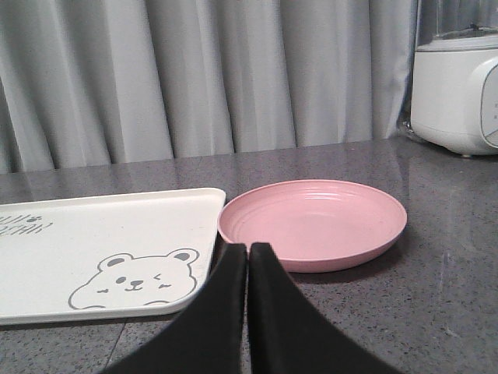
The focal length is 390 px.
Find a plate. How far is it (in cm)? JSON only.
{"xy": [315, 222], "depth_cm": 44.3}
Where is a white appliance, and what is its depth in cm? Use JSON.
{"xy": [459, 86], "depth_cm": 58.0}
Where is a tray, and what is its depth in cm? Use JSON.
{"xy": [102, 249], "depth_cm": 43.6}
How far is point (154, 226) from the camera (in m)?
0.479
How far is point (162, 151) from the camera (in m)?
0.803
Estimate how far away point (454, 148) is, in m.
0.628
